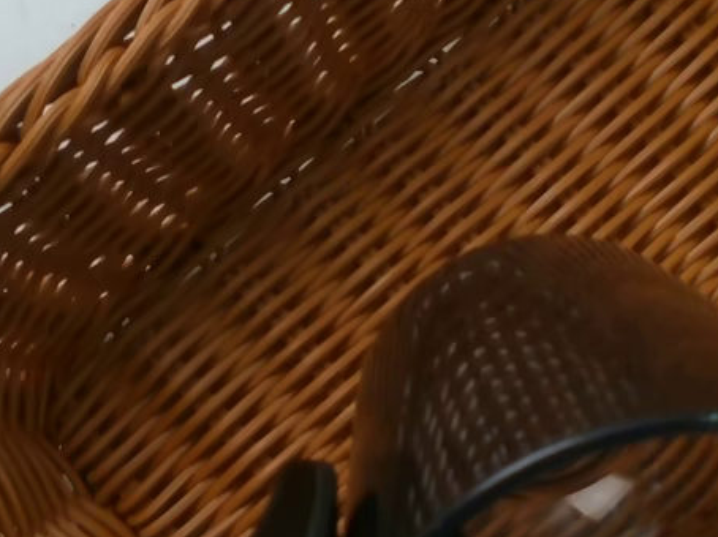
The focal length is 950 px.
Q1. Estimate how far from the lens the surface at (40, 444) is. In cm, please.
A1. 21.2 centimeters, roughly.

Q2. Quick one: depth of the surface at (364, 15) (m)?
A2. 0.201 meters, roughly.

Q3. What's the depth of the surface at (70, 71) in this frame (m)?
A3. About 0.162 meters.

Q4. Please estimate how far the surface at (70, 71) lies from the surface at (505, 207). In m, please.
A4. Around 0.107 meters.

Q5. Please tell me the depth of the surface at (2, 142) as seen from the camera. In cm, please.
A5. 16.0 centimeters or so.

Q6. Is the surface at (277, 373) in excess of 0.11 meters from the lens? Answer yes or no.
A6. yes

